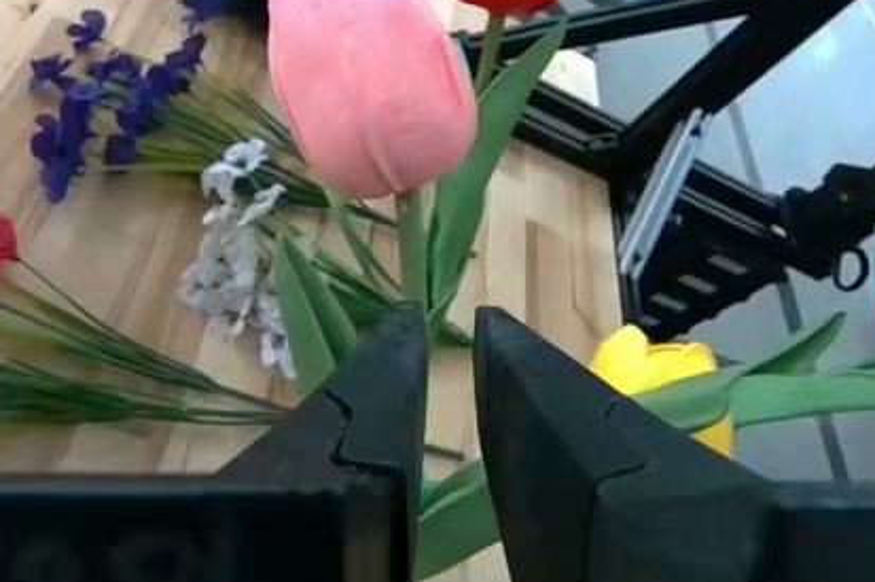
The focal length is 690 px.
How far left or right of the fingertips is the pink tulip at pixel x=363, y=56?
left 1.7 centimetres
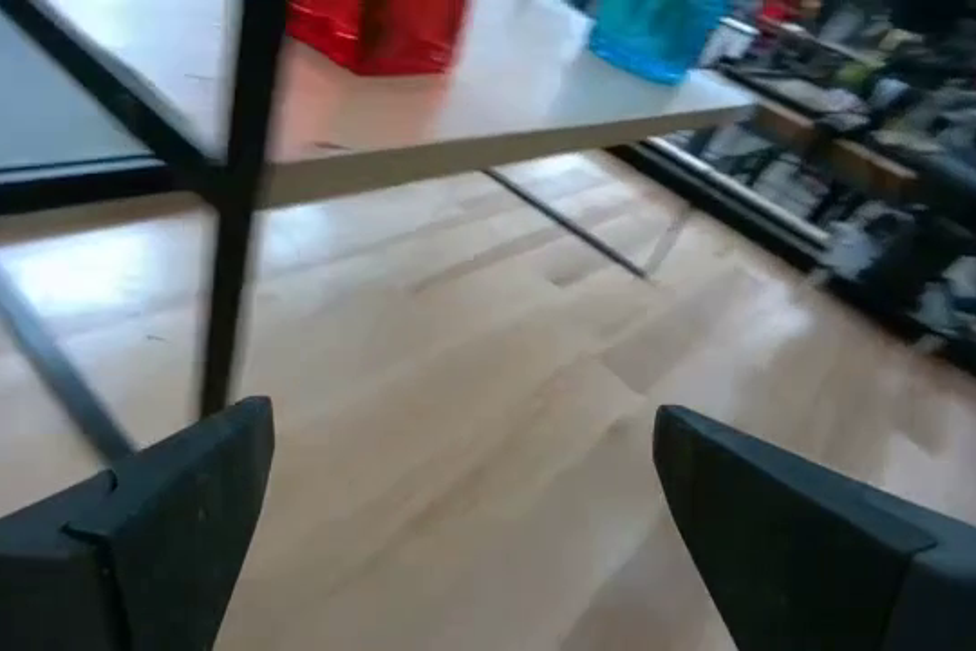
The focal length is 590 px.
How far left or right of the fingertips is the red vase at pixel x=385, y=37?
left 2.0 centimetres
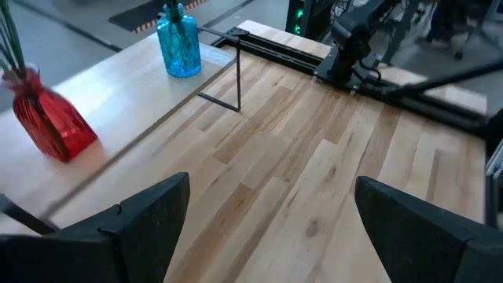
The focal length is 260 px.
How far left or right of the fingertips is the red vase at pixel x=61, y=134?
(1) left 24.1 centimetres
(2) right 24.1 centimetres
(1) left 24.1 centimetres
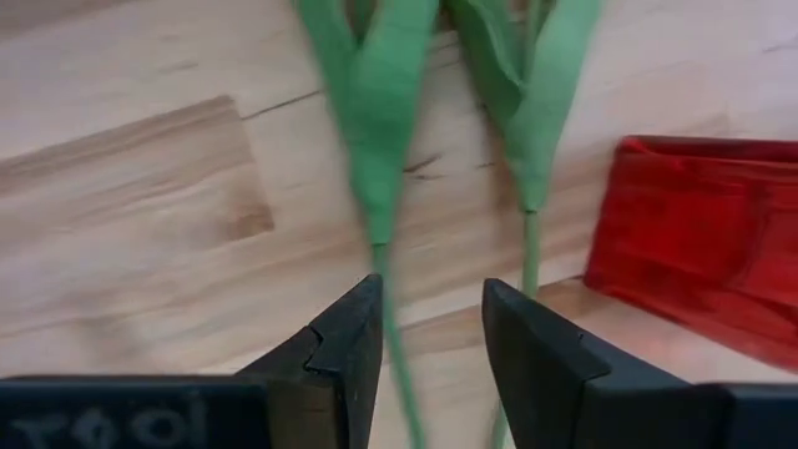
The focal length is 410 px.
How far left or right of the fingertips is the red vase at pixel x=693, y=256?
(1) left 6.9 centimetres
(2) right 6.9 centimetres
(2) right 6.9 centimetres
